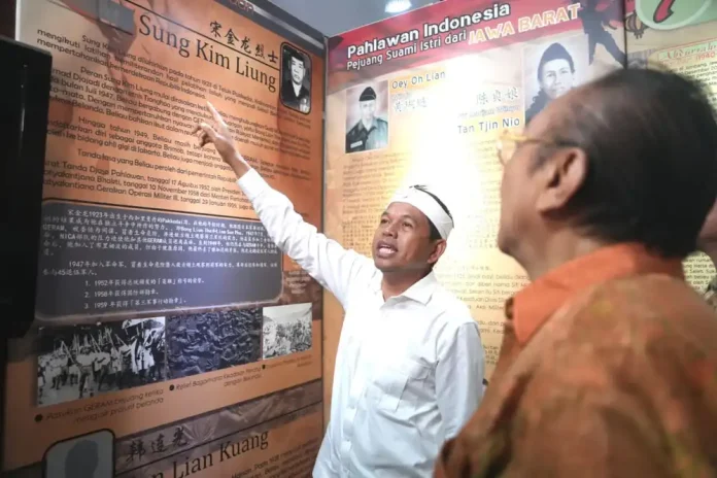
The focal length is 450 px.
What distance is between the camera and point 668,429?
400 millimetres

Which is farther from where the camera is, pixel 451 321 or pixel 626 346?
pixel 451 321

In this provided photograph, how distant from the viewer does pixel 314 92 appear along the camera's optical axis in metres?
2.17

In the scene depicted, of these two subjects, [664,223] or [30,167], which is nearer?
[664,223]

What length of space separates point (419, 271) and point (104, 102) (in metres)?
1.13

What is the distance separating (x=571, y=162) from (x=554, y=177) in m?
0.03

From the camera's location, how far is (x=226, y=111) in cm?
172

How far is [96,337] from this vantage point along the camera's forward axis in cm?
130

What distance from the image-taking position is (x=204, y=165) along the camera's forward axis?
1.64 meters

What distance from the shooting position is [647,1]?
1.57 m

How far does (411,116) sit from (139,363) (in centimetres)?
143

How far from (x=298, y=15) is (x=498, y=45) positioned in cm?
93

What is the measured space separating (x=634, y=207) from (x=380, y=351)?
1.03m

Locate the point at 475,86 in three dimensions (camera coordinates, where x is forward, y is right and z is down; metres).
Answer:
(1.84, 0.48, -0.63)

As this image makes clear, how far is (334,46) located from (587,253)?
6.36ft

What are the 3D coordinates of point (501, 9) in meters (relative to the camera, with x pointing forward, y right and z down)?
(1.79, 0.57, -0.92)

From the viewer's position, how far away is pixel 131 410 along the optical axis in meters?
1.39

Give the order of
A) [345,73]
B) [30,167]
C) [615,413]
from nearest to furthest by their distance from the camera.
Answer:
[615,413] < [30,167] < [345,73]

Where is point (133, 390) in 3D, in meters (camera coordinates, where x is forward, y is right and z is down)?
(1.40, -0.70, 0.47)

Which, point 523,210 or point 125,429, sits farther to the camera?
point 125,429

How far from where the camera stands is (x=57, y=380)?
48.0 inches

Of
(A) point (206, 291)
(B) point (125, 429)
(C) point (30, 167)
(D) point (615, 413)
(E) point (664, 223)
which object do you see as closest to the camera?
(D) point (615, 413)

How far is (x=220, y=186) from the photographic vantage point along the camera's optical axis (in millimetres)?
1703
